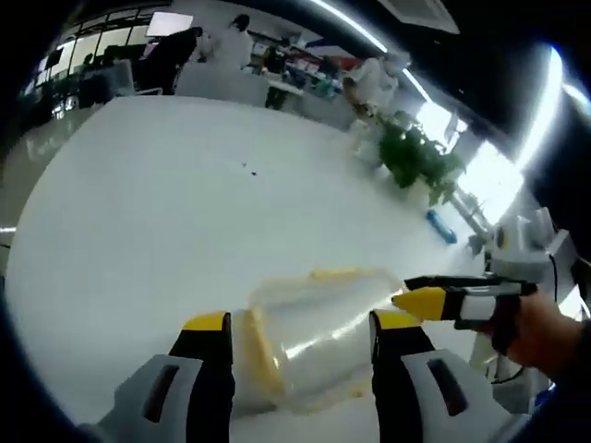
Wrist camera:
Query: What distance is there between the white table at (x=157, y=202) and the potted plant at (x=415, y=158)?
Result: The Euclidean distance from the white table at (x=157, y=202) to the potted plant at (x=415, y=158) measures 69.9 cm.
Query: am i right that the potted plant at (x=415, y=158) is further from camera than the point at (x=259, y=383)
Reply YES or NO.
Result: YES
Query: For this image, determine the depth of the point at (x=147, y=198).
Result: Looking through the camera, the point at (x=147, y=198) is about 21.7 cm away.
Query: Going by depth from the camera, is the point at (x=342, y=169) the nearer one relative to the point at (x=278, y=237)? Reply YES or NO.
Result: NO
Query: Determine whether the point at (x=318, y=75) is positioned farther from the camera than the white table at (x=157, y=202). Reply YES or NO.
Result: YES
Query: does the point at (x=402, y=304) sit further than 10 cm away from the lens
Reply YES or NO.
Result: YES
Query: how far apart the point at (x=247, y=357) and the point at (x=342, y=169)
Result: The actual distance between the point at (x=247, y=357) and the point at (x=342, y=169) is close to 57.2 cm.
Query: Find the depth of the point at (x=247, y=357).
Result: The point at (x=247, y=357) sits 14.8 cm from the camera.
